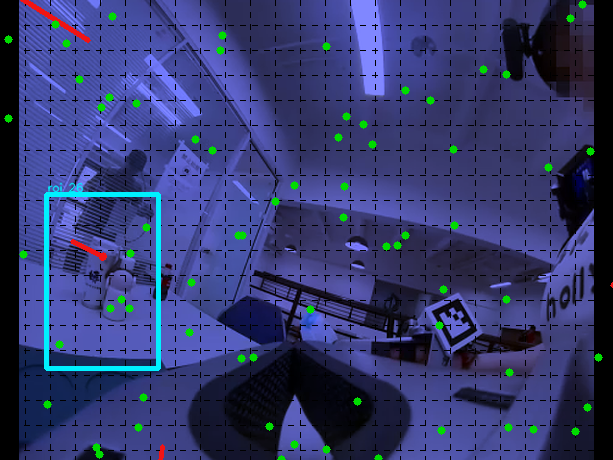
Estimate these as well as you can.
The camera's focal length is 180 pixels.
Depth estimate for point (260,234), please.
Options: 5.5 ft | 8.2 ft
8.2 ft
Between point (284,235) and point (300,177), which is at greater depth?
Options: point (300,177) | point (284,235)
point (284,235)
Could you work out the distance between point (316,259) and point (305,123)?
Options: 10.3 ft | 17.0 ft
10.3 ft
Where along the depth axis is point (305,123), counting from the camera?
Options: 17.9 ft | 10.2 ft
10.2 ft
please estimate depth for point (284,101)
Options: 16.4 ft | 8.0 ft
8.0 ft
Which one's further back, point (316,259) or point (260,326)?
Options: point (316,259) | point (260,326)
point (316,259)
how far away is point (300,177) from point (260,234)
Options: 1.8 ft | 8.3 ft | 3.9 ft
3.9 ft
